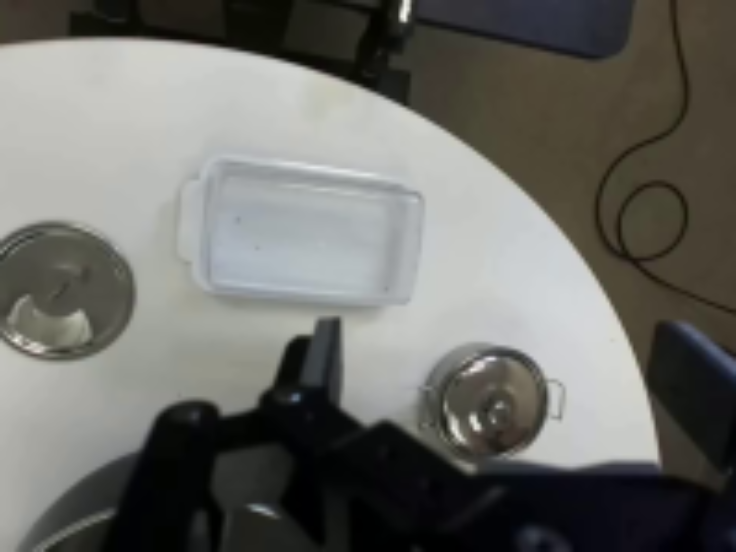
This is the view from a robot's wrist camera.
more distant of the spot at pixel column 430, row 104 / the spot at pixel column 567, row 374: the spot at pixel column 430, row 104
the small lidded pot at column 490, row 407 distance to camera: 44.2 centimetres
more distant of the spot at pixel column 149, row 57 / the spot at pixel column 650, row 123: the spot at pixel column 650, row 123
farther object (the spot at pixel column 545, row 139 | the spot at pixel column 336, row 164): the spot at pixel column 545, row 139
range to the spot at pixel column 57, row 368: 41.2 centimetres
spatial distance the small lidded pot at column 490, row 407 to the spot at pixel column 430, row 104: 87.4 centimetres
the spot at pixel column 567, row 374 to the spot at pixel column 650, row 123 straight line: 102.6 centimetres
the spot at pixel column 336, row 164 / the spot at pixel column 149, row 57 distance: 14.7 centimetres
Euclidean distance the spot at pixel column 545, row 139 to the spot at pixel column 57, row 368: 110.0 centimetres
